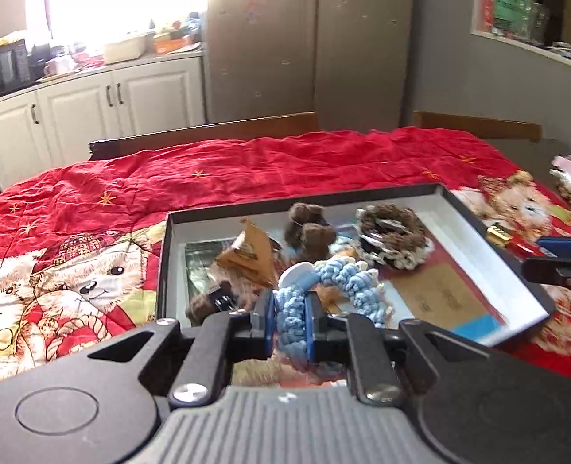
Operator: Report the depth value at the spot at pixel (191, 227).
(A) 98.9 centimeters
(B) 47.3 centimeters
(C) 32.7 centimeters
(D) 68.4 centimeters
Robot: (C) 32.7 centimeters
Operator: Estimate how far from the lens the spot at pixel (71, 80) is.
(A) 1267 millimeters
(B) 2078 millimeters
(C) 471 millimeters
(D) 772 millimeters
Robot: (A) 1267 millimeters
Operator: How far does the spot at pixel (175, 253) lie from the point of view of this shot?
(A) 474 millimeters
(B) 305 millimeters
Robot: (B) 305 millimeters
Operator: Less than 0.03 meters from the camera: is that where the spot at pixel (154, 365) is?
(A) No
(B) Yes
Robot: (A) No
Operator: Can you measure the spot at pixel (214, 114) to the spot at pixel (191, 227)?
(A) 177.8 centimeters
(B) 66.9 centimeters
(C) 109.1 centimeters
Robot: (C) 109.1 centimeters
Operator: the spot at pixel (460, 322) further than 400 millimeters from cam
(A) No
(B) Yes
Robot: (A) No
